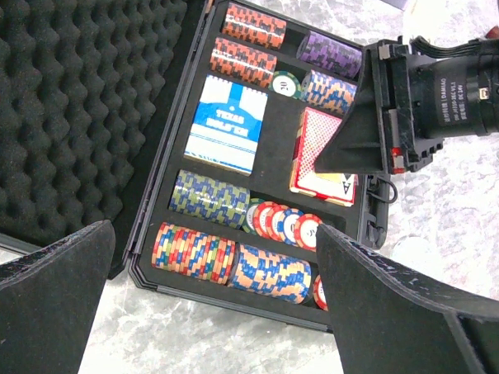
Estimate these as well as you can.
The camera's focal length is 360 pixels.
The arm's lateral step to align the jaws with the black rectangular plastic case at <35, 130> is 0.122 meters left.
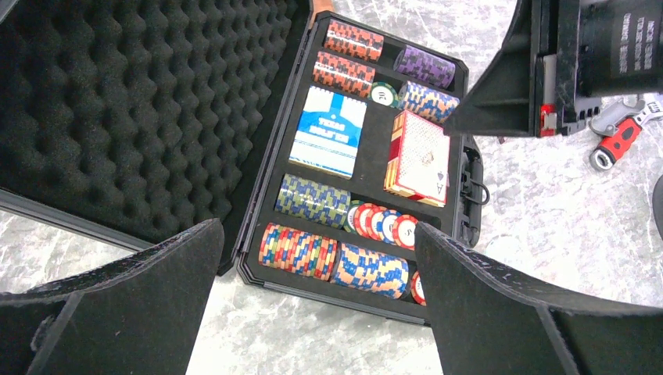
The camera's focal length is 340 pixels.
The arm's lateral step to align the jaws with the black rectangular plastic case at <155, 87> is 0.121 meters left.
